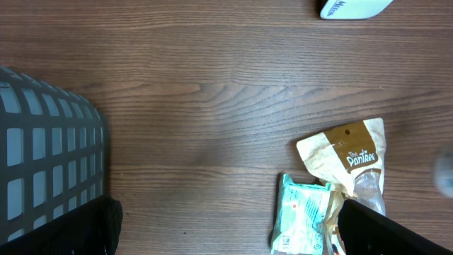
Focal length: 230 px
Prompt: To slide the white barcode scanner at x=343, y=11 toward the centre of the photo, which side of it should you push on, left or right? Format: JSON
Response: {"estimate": "right"}

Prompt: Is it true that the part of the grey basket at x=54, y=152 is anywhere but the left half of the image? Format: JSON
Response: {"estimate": "no"}

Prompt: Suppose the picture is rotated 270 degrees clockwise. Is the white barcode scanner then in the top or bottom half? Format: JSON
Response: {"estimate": "top"}

